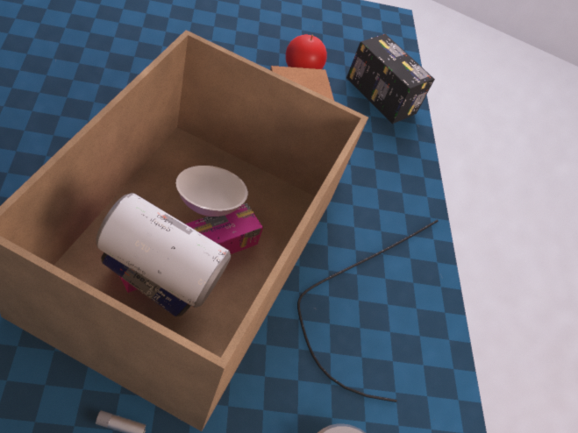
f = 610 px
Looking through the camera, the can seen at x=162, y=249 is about 22.9 inches away.
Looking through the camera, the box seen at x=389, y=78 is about 39.0 inches away.
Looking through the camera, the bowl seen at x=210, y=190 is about 31.7 inches away.
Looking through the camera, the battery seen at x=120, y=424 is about 24.7 inches away.
